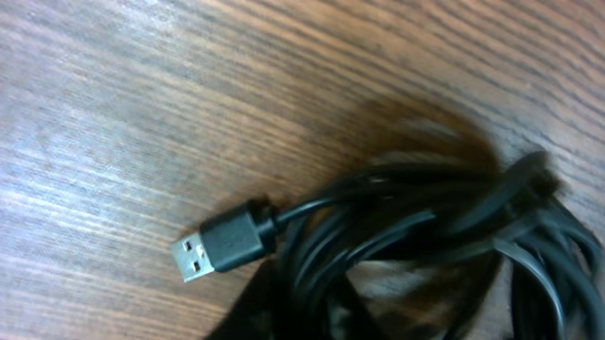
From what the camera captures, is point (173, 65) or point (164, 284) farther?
point (164, 284)

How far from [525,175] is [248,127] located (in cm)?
7.3

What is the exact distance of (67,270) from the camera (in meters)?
0.092

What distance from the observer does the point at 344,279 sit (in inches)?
3.14

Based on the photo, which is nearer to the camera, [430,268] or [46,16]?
[46,16]

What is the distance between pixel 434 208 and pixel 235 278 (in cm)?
6.3

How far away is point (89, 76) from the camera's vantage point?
73 millimetres

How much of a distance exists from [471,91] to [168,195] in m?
0.087

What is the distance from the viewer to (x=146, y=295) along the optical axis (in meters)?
0.097

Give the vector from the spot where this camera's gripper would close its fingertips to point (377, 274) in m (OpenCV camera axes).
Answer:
(0.025, 0.000, 0.005)

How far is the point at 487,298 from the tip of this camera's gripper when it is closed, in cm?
6.9

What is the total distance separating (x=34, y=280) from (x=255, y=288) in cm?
7.3

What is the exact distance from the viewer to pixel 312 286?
81 millimetres

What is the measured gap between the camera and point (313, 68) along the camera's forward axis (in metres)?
0.076

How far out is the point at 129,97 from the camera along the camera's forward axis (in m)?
0.076

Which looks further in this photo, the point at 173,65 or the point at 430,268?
the point at 430,268

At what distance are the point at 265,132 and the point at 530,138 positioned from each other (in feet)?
0.247

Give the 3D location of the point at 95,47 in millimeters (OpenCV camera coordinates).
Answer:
(-49, -29, 71)

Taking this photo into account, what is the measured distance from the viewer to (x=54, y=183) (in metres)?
0.082

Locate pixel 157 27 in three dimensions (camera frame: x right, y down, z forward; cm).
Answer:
(-3.4, -3.3, 7.1)

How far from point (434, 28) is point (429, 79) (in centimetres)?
1.2

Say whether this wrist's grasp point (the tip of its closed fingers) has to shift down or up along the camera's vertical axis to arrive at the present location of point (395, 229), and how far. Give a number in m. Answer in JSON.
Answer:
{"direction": "up", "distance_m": 0.019}

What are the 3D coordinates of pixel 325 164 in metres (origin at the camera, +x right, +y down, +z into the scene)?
(0.006, -0.002, 0.085)

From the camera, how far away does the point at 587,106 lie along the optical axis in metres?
0.084

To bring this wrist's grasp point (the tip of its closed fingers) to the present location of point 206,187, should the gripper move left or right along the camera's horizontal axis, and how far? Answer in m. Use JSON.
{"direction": "left", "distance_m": 0.026}
